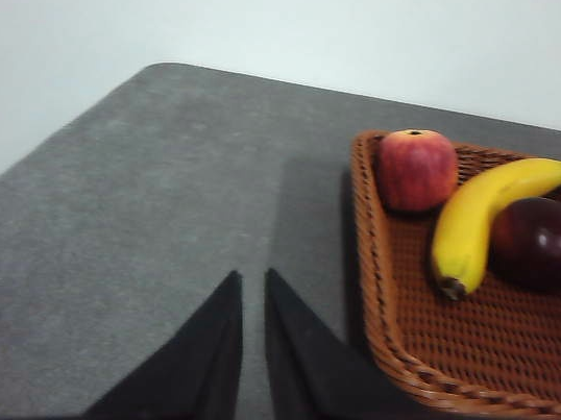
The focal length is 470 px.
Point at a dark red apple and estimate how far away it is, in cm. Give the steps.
Position in the image: (416, 159)
Endpoints: (375, 170), (457, 170)
Span in the image = 457 - 375 = 82 px
Physical span ~ 6.7 cm
Distance = focal length * physical span / span in the image = 470 * 6.7 / 82 = 38.4 cm
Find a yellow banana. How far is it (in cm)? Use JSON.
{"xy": [460, 247], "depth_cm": 33.8}
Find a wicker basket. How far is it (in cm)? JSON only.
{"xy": [497, 352], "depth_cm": 30.8}
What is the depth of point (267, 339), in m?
0.115
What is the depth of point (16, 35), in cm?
75.8
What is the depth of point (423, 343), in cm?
30.5
